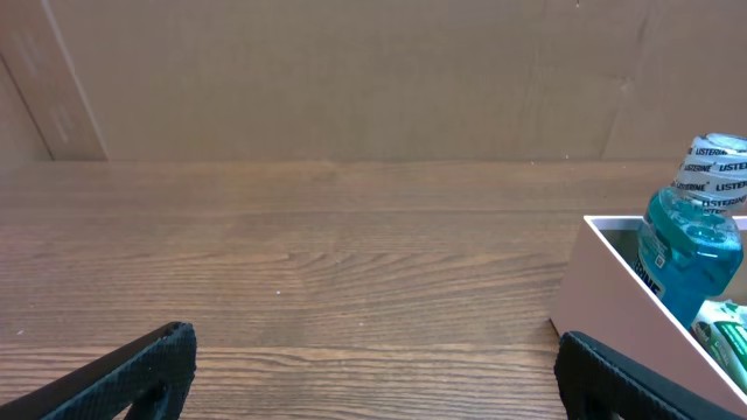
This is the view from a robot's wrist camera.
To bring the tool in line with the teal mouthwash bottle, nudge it right.
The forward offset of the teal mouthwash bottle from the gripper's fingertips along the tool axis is 97 millimetres.
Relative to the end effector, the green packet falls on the right.
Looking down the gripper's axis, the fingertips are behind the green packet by 138 millimetres.
